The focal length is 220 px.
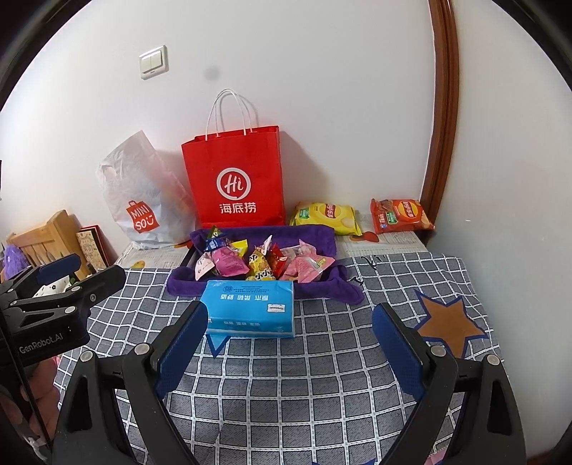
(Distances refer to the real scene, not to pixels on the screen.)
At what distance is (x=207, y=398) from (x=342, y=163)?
618 millimetres

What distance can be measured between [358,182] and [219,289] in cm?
48.7

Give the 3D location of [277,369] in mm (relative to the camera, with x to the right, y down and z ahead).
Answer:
(-18, 188, 291)

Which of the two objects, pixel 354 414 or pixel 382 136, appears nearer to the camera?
pixel 354 414

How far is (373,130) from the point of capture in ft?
1.687

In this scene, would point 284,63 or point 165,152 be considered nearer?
point 284,63

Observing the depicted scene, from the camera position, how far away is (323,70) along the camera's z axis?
0.414m

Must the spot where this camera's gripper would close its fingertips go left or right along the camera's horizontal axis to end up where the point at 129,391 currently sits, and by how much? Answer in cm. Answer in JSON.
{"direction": "left", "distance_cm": 5.2}

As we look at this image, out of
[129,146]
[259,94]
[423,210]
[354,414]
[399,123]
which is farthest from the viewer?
[423,210]

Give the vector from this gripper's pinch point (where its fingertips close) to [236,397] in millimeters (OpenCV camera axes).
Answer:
(-75, 176, 115)

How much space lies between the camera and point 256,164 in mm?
470

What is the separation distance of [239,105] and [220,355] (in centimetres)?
55.0

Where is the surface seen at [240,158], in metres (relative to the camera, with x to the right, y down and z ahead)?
(-0.113, -0.190, 0.462)

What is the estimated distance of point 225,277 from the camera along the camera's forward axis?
44.5 centimetres

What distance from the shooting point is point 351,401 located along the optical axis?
237mm

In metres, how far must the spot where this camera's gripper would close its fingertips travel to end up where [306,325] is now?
0.251

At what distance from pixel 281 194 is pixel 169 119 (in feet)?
1.255

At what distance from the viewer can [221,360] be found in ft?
0.986

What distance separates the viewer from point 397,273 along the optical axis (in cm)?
44.2

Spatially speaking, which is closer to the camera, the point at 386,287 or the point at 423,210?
the point at 386,287

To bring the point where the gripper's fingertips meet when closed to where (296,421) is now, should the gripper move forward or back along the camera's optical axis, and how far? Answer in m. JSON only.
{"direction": "forward", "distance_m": 0.092}

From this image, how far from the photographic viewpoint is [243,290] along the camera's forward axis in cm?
35.0

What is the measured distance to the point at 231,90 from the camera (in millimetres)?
440

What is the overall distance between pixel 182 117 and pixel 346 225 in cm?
53.2

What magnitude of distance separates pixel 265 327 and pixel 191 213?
405 mm

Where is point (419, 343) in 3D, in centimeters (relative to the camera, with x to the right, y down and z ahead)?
(5.3, 4.1, 7.2)

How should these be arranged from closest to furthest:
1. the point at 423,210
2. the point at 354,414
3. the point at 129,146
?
the point at 354,414, the point at 129,146, the point at 423,210
